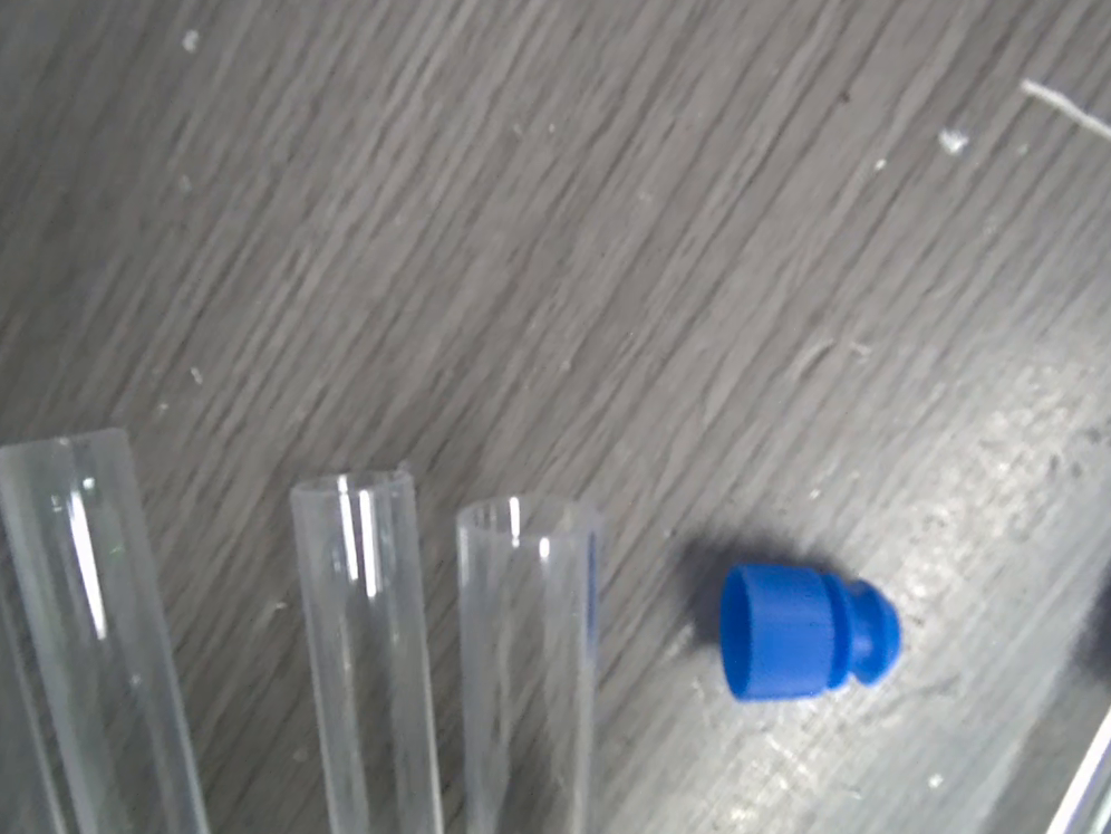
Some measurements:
[INFO] depth at the blue stopper at 805,629: 9 cm
[INFO] approx. length of the blue stopper at 805,629: 2 cm
[INFO] viewer distance to the test tube at 353,513: 10 cm
[INFO] Euclidean distance the blue stopper at 805,629 to the test tube at 353,513: 6 cm
